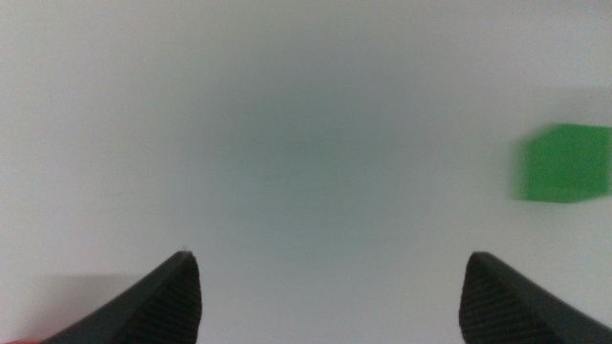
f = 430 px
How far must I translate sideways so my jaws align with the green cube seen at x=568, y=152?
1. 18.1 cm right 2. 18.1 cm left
1
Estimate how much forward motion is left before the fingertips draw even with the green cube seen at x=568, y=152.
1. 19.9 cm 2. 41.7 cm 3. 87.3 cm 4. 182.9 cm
1
